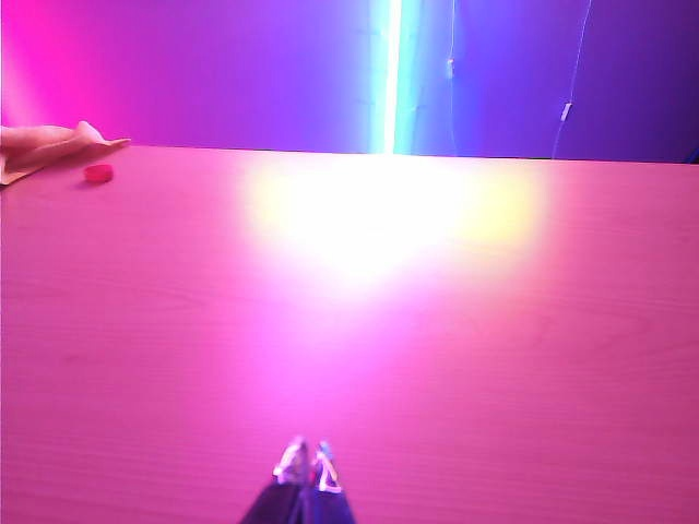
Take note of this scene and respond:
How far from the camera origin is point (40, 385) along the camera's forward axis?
1.040 ft

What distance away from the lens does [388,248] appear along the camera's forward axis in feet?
1.559

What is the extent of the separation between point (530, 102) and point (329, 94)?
2.406 ft

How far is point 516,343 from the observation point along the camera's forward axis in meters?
0.353

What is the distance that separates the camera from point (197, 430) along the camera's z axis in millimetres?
286

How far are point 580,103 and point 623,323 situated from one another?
1631 mm

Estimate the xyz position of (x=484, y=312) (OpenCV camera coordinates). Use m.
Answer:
(0.098, 0.038, 0.385)

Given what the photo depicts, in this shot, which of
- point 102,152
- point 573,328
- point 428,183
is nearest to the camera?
point 573,328

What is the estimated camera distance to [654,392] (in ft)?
1.027

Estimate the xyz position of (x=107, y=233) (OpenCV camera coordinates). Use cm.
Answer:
(-25.2, -3.0, 50.0)

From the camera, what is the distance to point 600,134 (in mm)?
1809

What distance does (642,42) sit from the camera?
5.431ft

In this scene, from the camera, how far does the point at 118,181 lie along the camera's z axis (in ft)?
2.039

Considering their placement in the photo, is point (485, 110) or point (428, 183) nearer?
point (428, 183)

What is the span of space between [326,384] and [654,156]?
1.933 meters

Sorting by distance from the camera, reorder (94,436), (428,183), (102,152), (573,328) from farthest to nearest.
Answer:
1. (102,152)
2. (428,183)
3. (573,328)
4. (94,436)

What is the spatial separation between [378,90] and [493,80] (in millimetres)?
412

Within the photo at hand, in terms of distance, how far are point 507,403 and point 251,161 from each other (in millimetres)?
514

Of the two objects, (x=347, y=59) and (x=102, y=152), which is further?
(x=347, y=59)

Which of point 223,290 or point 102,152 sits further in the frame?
point 102,152

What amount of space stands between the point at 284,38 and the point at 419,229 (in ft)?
5.023

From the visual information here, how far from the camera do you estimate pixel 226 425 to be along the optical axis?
0.949 feet

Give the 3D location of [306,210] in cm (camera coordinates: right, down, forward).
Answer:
(-5.8, -5.9, 55.1)
